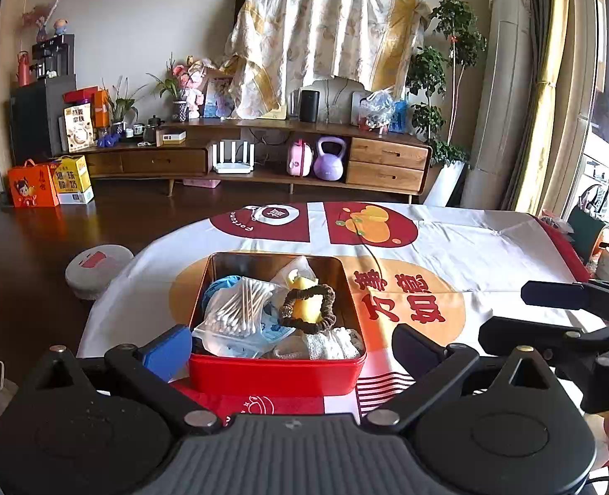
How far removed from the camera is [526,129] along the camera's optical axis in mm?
1536

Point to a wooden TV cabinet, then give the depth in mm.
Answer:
(254, 158), 2040 mm

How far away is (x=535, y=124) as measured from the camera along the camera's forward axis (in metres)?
1.426

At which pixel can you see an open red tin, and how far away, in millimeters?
(275, 377), 287 millimeters

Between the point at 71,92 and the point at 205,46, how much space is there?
3.406ft

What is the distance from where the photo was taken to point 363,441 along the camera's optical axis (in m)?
0.052

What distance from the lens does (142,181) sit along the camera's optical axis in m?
2.041

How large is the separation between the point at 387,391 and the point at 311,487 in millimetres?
320

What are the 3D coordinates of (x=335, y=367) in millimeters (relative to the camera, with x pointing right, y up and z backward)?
(31, -116, -285)

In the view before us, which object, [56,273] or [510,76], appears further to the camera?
[510,76]

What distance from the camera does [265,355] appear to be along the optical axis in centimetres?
30.5

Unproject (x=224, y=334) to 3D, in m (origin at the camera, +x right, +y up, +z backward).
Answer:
(-0.085, -0.093, -0.317)

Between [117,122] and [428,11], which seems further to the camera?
[117,122]

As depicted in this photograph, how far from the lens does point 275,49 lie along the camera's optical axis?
1.641 m

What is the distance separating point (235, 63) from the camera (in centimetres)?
167.0

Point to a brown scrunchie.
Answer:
(329, 304)

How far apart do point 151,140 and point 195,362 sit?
1846 mm

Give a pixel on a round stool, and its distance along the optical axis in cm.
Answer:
(97, 266), 93.1 cm

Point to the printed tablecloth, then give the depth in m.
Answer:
(483, 241), 0.687 m

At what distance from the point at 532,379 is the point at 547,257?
0.780 metres

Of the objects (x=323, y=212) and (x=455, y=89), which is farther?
(x=455, y=89)

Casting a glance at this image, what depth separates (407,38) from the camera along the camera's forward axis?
1.620m
